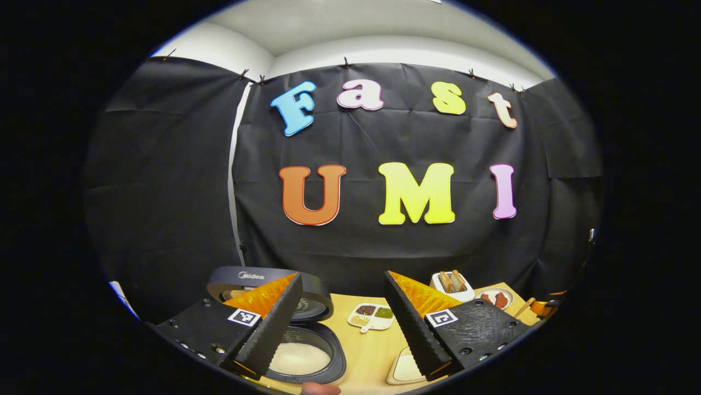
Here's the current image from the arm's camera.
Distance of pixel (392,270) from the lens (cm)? 67.8cm.
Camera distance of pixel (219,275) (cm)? Approximately 17.8cm.
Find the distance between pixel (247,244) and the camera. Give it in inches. 32.1in from the camera.
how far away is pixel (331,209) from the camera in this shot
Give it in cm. The depth is 75.2cm.
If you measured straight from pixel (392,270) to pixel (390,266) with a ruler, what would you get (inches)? Somewhere around 1.0in.
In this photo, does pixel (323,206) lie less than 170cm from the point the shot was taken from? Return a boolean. True
